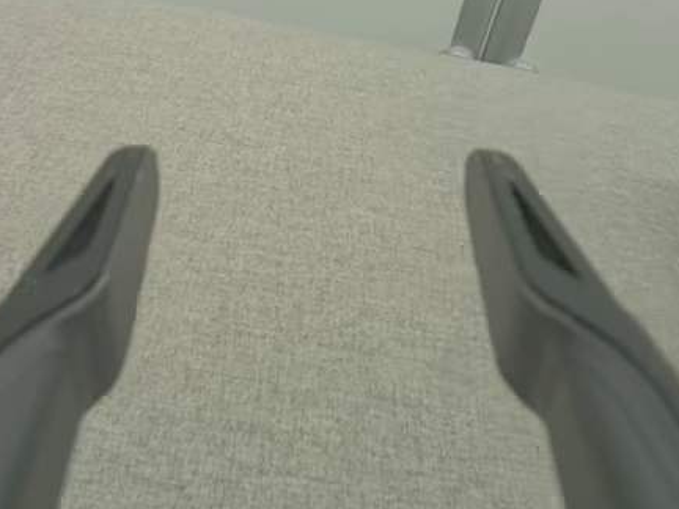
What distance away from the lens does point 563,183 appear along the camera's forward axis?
13.67 inches

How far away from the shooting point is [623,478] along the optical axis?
0.070m

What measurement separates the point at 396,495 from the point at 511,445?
0.041 m

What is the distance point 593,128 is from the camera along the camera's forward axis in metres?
0.403

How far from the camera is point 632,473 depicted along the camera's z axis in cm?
6.9

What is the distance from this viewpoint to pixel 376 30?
29.55 inches

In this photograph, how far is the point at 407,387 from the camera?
0.247 metres

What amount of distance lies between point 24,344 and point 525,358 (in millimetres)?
52

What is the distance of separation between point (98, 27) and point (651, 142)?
0.977 feet

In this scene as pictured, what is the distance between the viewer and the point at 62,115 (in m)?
0.318

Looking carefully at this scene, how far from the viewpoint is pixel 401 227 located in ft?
0.985

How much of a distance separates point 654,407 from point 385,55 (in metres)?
0.379

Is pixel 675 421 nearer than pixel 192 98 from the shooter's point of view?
Yes

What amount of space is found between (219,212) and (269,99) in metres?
0.092

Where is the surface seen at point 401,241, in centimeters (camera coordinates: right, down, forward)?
(2.3, -0.6, 29.5)

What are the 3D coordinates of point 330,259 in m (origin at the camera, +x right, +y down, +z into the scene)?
(-0.003, 0.001, 0.279)

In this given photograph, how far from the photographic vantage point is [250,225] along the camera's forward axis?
28.5 cm

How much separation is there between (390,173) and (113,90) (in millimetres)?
131

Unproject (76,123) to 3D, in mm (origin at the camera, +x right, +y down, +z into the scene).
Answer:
(-111, -55, 314)
